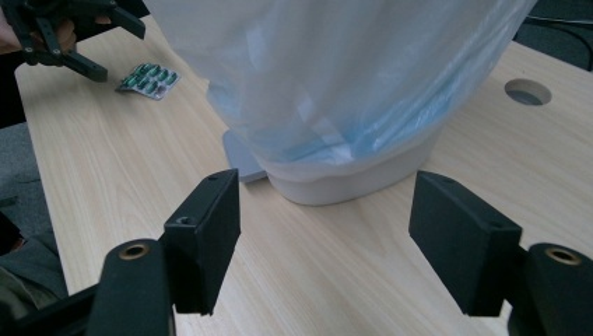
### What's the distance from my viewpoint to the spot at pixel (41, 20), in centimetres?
34 centimetres

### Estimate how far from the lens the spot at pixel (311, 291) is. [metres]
0.25 metres

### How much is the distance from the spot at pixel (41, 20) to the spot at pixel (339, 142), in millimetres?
374 millimetres

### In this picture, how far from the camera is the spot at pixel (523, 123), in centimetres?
33 centimetres

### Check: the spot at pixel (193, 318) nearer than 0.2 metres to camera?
no

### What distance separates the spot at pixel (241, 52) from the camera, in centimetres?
15 centimetres

